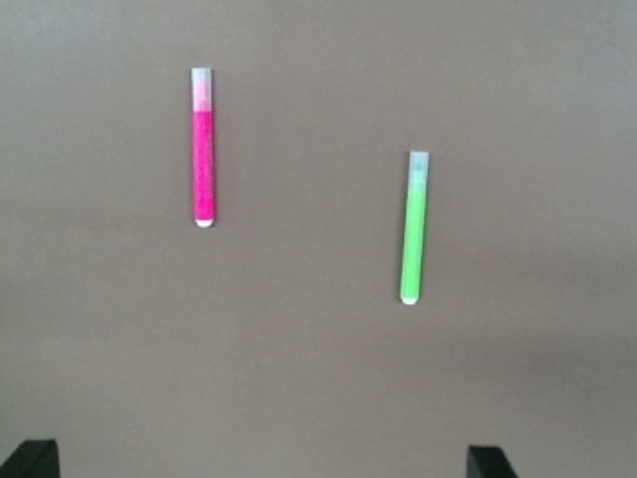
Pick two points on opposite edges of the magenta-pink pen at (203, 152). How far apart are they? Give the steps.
Real size ~ 13.3 cm
Endpoints: (203, 68), (203, 226)
Size in the image = 226 - 68 = 158 px
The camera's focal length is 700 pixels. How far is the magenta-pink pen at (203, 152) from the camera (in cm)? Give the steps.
Depth = focal length * real size / size in the image = 700 * 13.3 / 158 = 58.9 cm
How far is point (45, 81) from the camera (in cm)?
57.9
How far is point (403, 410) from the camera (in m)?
0.628
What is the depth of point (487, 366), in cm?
62.0
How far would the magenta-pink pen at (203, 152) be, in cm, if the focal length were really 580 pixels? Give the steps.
Depth = focal length * real size / size in the image = 580 * 13.3 / 158 = 48.8 cm
